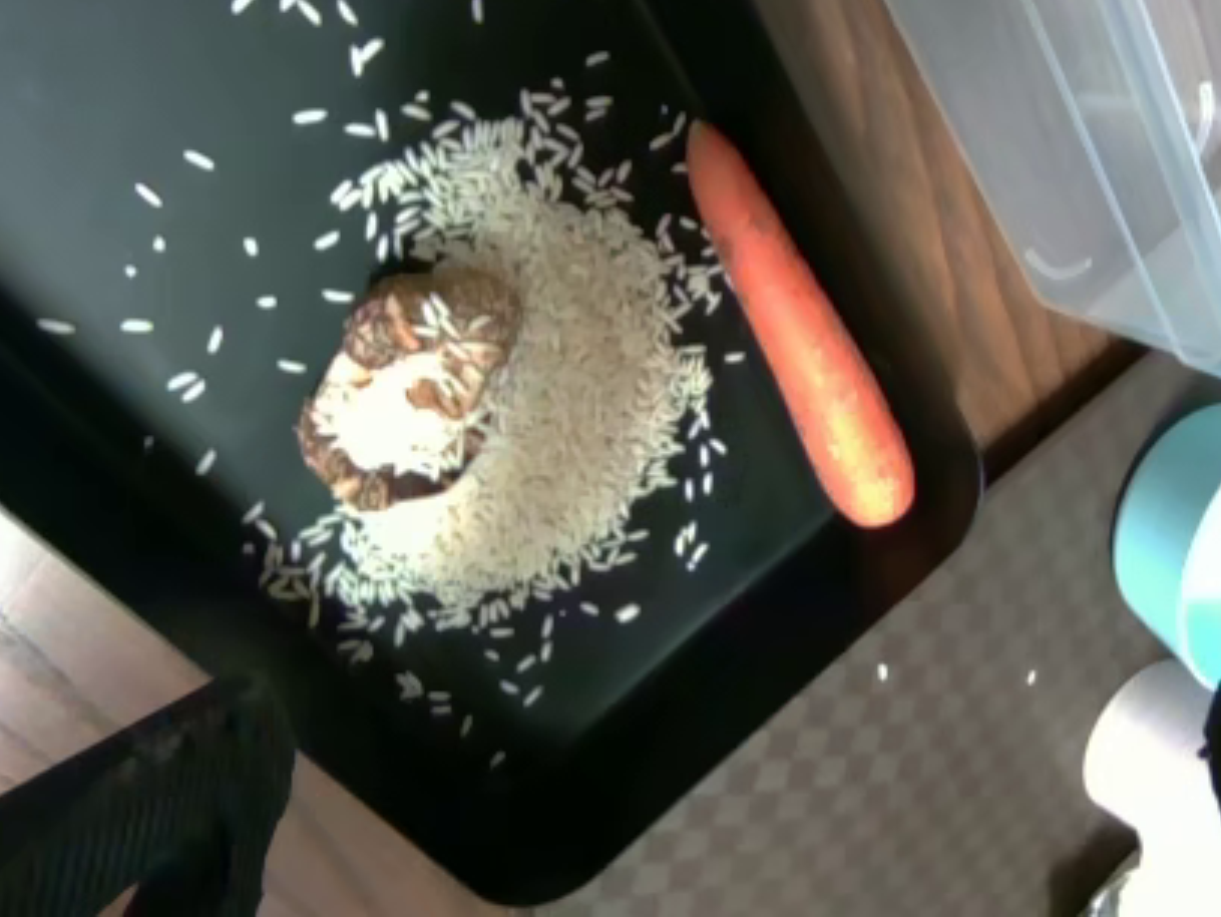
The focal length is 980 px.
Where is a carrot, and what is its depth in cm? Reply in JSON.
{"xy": [840, 407], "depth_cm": 28.8}
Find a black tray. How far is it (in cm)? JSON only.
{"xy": [10, 91], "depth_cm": 19.8}
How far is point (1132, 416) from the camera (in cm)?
38.6
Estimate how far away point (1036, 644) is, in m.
0.397
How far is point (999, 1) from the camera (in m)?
0.241
